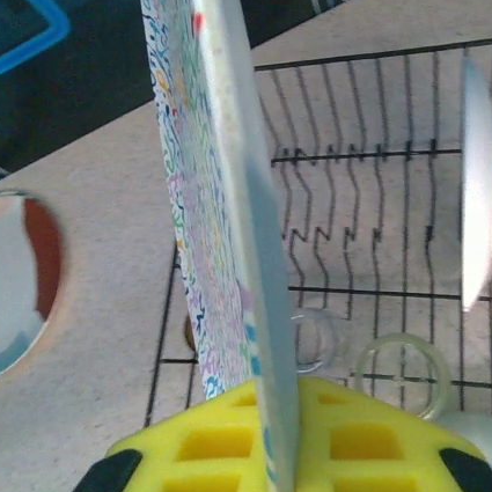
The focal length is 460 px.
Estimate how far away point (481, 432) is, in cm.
34.0
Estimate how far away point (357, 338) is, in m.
0.45
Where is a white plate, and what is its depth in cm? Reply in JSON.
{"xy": [482, 134], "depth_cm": 28.6}
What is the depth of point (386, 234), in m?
0.48
